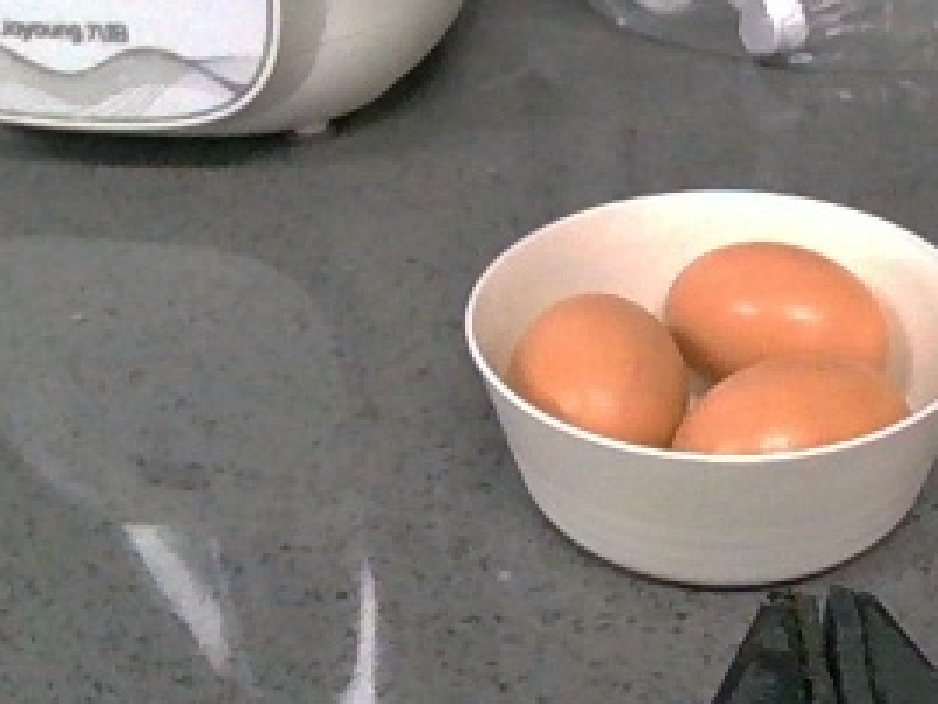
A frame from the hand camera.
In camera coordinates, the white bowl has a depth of 28.6 centimetres.
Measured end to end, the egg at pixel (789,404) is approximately 4.7 centimetres.
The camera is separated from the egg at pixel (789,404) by 29.4 centimetres.
